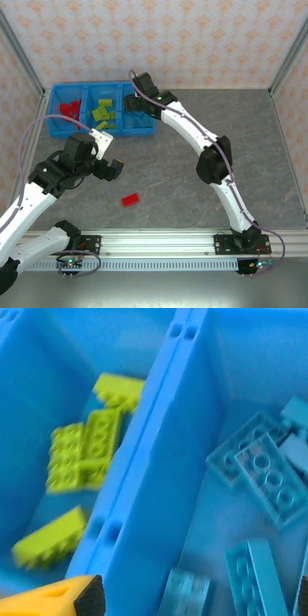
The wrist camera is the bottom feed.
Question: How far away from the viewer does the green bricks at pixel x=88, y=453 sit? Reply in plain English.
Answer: 31.6 centimetres.

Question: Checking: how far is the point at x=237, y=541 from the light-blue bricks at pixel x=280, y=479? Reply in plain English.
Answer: ~6.2 centimetres

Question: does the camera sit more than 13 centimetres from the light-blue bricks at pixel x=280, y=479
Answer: yes

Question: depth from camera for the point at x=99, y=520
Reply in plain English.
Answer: Looks like 18.4 centimetres.

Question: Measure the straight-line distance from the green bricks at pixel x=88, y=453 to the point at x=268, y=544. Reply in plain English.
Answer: It's about 18.1 centimetres.

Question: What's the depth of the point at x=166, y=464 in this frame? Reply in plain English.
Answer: I'd estimate 21.1 centimetres.

